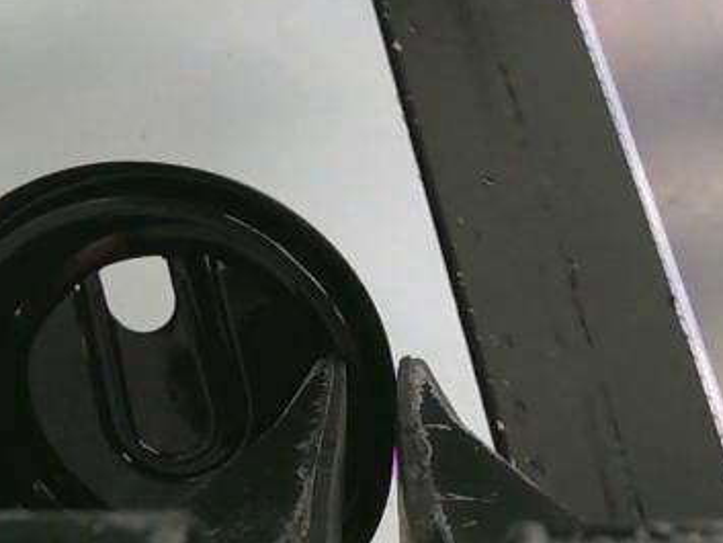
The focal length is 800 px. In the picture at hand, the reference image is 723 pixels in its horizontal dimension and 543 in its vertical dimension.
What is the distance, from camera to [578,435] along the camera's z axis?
1.292 feet

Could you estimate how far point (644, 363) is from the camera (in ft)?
1.355

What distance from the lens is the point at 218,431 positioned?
0.543 feet

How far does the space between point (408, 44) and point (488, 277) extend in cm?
13.9

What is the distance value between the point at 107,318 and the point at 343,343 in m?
0.051

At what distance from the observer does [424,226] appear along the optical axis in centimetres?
41.5

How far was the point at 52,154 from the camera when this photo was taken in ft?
1.253

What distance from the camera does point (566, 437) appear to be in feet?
1.287

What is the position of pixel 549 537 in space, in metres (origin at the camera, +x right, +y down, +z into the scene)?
(0.008, 0.011, 0.034)

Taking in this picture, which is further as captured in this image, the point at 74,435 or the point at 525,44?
the point at 525,44

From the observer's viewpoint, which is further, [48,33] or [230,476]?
[48,33]

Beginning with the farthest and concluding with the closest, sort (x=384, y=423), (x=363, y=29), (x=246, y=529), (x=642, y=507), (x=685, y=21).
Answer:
(x=685, y=21)
(x=363, y=29)
(x=642, y=507)
(x=384, y=423)
(x=246, y=529)

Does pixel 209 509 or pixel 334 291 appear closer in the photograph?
pixel 209 509

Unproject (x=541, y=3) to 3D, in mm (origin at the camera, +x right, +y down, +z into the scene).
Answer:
(107, -159, 473)

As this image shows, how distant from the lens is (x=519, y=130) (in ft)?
1.450

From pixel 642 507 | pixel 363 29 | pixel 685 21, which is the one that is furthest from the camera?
pixel 685 21

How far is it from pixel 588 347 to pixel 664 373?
0.145 feet

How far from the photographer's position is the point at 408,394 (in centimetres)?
12.2

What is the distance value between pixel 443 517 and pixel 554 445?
1.082 ft

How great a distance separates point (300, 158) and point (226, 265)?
263 millimetres

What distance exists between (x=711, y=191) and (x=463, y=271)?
0.166m

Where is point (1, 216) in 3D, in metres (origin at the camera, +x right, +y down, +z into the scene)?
(-0.063, -0.010, 0.142)

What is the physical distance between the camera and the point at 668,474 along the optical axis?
397 millimetres
